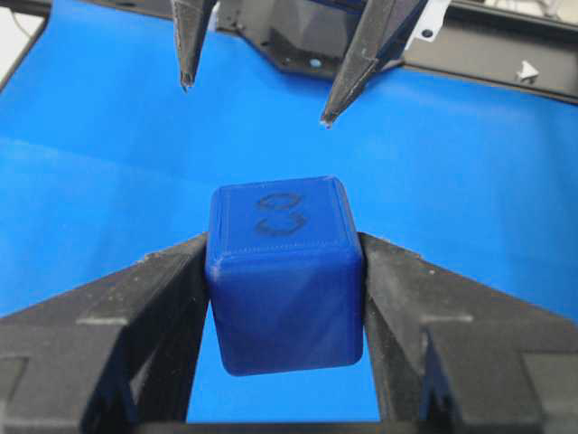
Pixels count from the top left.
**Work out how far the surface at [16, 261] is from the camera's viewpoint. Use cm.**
The camera is 45.5 cm from the surface at [16, 261].

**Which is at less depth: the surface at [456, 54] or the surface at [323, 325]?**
That's the surface at [323, 325].

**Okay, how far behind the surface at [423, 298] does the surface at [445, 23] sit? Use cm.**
By about 66.1 cm.

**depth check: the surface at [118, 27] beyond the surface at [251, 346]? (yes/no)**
Yes.

